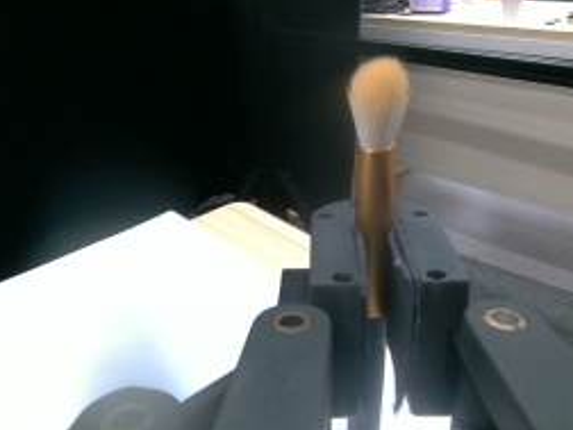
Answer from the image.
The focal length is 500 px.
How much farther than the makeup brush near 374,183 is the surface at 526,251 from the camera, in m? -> 1.55
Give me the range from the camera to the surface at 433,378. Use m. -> 0.08
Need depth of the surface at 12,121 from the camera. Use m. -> 1.19
